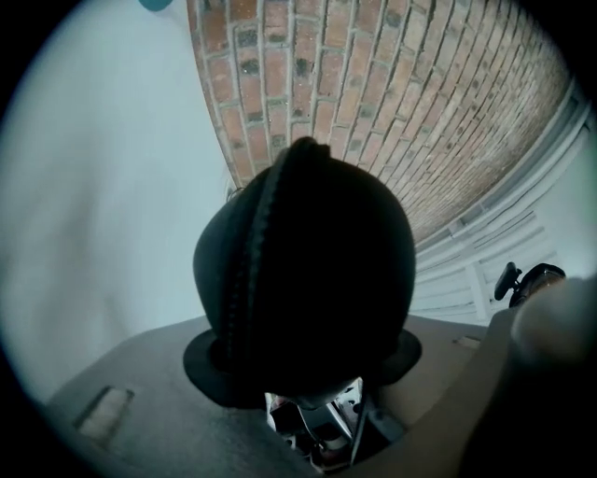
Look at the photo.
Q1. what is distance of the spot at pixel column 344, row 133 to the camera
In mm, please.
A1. 349

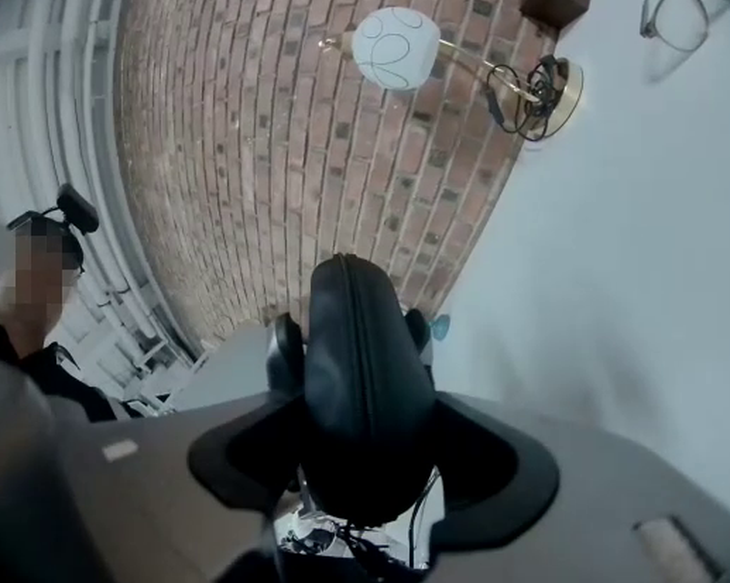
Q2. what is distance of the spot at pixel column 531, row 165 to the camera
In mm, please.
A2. 298

